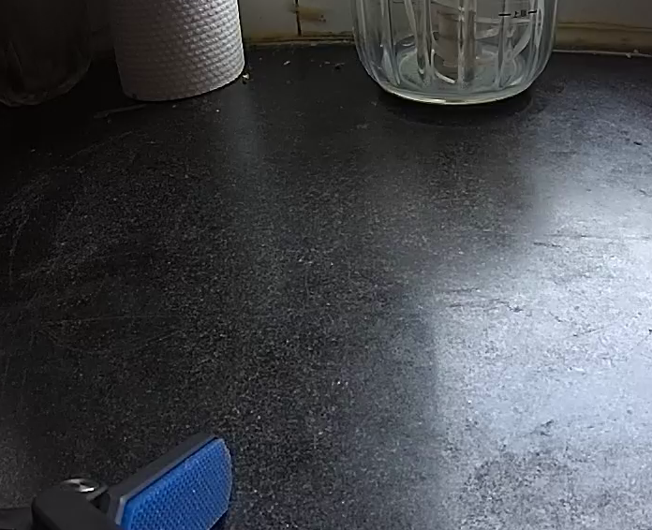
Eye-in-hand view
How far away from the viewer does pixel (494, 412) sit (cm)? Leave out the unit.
15.9
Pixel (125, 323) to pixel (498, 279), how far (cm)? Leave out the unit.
11.0
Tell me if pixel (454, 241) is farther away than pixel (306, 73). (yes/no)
no
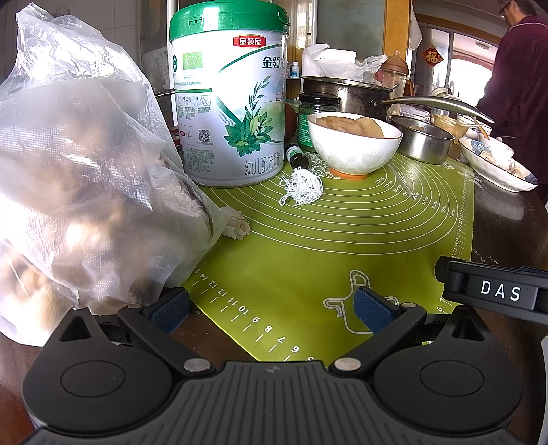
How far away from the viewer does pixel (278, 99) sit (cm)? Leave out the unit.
28.5
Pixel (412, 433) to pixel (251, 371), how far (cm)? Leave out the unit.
4.3
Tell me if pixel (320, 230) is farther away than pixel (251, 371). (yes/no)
yes
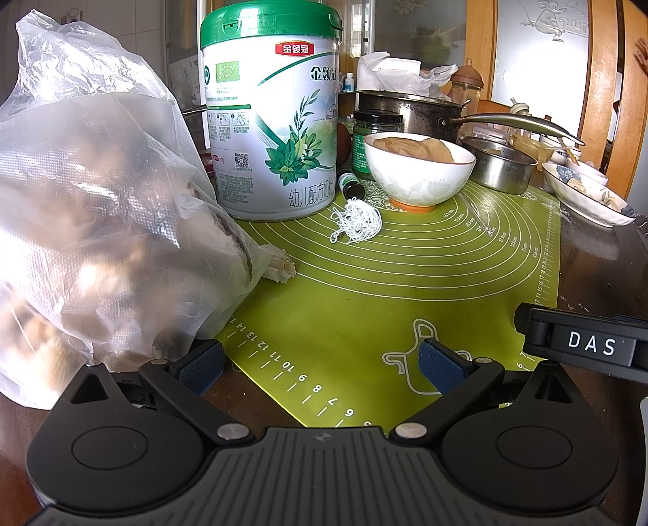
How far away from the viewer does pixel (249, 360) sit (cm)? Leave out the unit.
15.5
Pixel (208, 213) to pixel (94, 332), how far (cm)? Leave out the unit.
7.4
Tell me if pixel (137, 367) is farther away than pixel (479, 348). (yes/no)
no
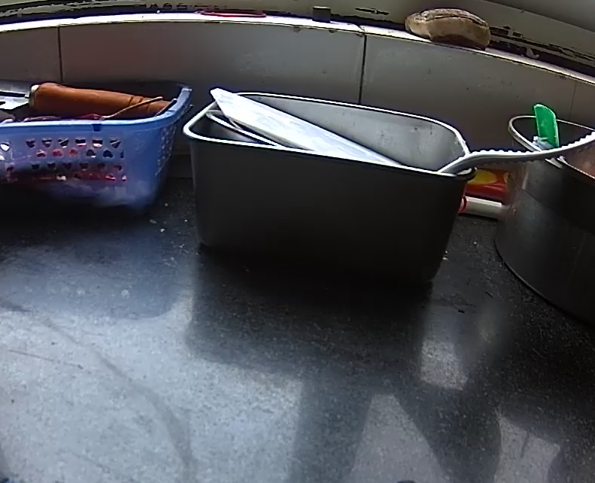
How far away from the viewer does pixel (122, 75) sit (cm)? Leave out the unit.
35.6
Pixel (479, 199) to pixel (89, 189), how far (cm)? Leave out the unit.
23.3
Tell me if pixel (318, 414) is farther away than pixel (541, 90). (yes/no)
no
